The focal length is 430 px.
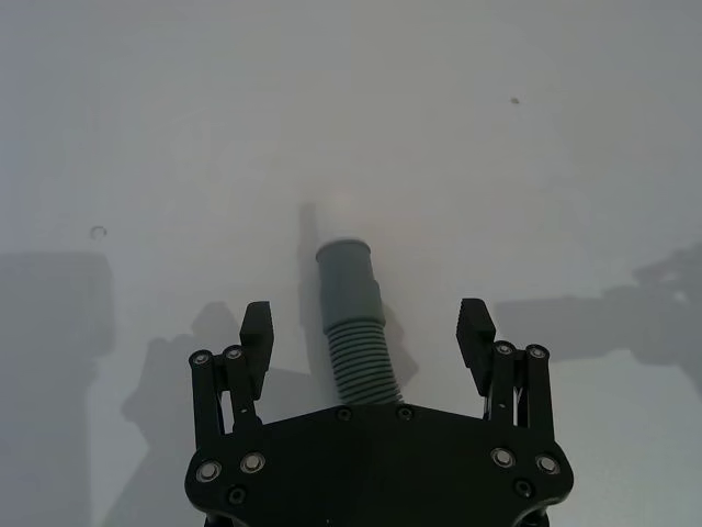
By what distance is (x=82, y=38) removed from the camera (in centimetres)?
28.0

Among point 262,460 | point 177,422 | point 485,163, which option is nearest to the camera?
point 262,460

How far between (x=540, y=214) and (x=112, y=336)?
0.733 ft

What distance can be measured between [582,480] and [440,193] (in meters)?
0.151

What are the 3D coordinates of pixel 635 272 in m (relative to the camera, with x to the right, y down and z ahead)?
(0.146, 0.004, 0.219)

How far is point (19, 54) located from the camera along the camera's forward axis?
0.885 feet

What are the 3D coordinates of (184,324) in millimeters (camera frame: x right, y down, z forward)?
(-78, 28, 202)

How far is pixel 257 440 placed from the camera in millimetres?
119

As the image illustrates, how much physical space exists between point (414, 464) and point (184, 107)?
0.238 metres

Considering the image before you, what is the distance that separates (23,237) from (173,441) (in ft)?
0.431

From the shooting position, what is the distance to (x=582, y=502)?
184mm

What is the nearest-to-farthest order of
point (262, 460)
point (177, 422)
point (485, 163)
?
point (262, 460)
point (177, 422)
point (485, 163)

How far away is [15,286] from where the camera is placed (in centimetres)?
20.5

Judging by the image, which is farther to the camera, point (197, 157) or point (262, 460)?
point (197, 157)

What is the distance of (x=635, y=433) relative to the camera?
19.2cm

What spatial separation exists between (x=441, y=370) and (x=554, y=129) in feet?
0.553

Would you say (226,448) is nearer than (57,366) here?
Yes

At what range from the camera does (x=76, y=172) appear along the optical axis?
0.235m

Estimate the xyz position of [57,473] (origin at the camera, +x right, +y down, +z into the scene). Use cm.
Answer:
(-11.8, 8.4, 17.2)

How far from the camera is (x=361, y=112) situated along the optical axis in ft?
0.853

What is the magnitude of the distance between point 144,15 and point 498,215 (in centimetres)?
27.1

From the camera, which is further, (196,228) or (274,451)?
(196,228)

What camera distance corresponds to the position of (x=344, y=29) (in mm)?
293
